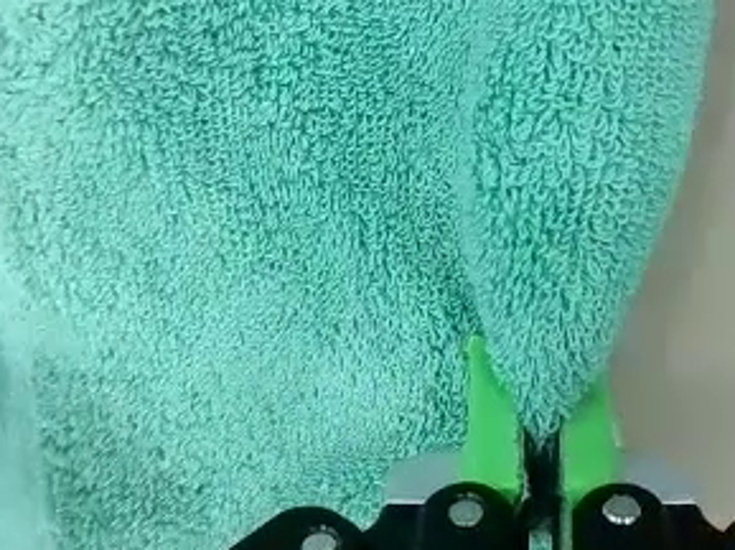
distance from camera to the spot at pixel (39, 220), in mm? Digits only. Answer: 170
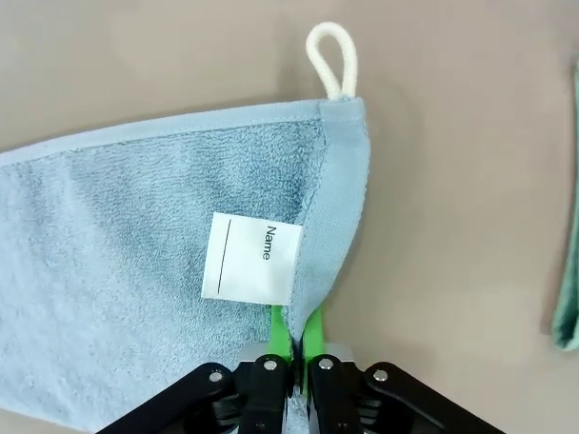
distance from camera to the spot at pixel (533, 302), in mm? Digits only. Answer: 163
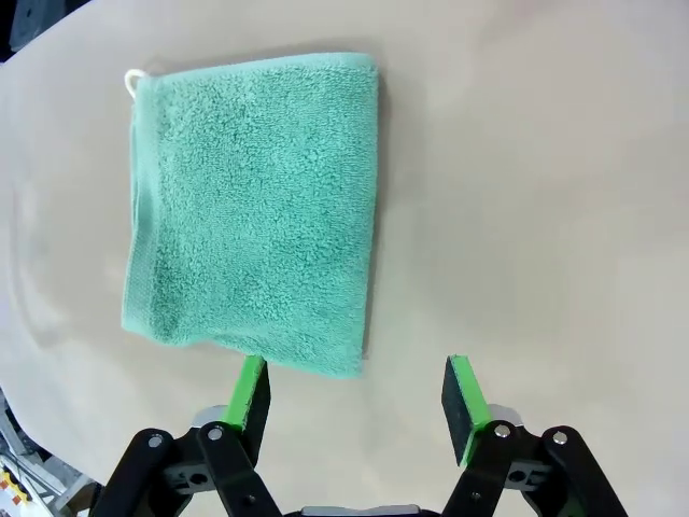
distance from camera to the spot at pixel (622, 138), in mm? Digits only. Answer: 166
